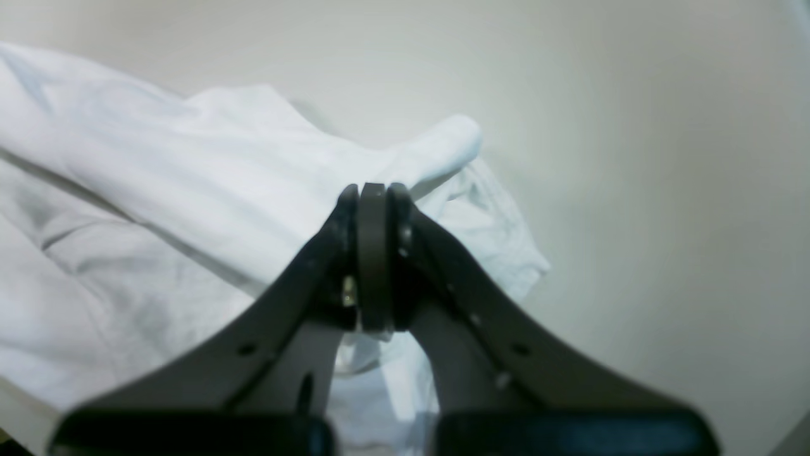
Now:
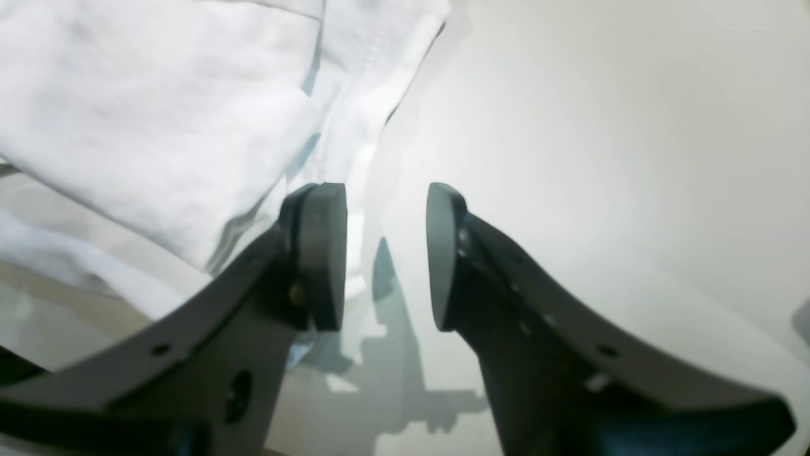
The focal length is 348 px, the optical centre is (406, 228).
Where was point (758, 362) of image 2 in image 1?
out of view
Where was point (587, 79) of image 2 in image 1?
[580, 261]
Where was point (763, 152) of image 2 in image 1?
[733, 321]
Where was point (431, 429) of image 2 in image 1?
out of view
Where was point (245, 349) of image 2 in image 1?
on the gripper
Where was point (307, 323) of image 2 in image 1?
on the gripper
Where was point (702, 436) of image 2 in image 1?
on the gripper
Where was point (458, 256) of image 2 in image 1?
on the gripper
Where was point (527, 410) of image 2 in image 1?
on the gripper
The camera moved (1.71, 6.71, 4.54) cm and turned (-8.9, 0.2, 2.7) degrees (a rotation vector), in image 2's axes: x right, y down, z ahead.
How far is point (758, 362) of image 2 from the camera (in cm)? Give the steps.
In image 1: out of view, so can't triangulate
Depth ~ 23.4 cm
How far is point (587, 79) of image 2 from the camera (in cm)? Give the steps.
In image 1: (580, 261)
Lens distortion: small
Without the rotation = (580, 261) rotated by (8.9, -0.2, -2.7) degrees = (578, 199)
Shift in y = 199 - 79 = 120 px
Pixels from centre = 199 - 228 = -29 px
Depth = (focal length * move down - pixels from centre * move ahead) / shift = (348 * 6.71 - (-29) * 4.54) / 120 = (2335.08 - (-131.66)) / 120 = 2466.74 / 120 = 20.6 cm
